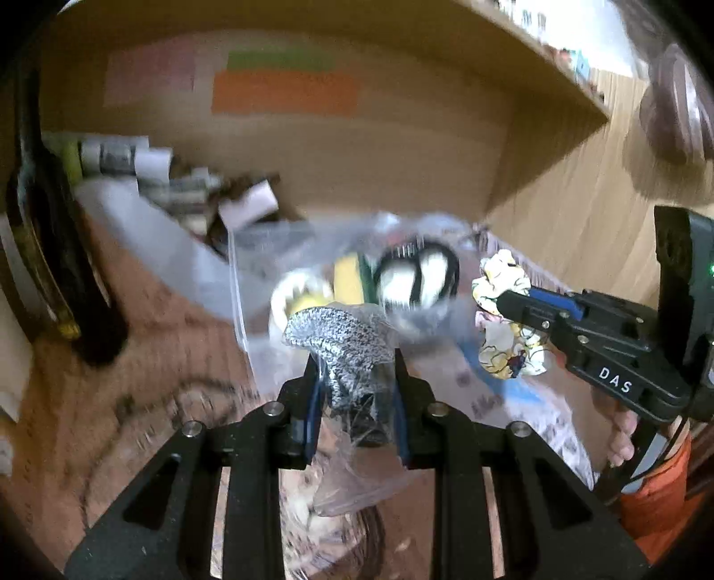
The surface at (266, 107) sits 30.4cm from the camera.
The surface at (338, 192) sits 42.2cm from the camera.
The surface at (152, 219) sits 21.2cm from the camera.
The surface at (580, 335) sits 11.2cm from the camera.
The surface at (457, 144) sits 43.0cm from the camera.
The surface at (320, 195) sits 41.7cm from the camera.
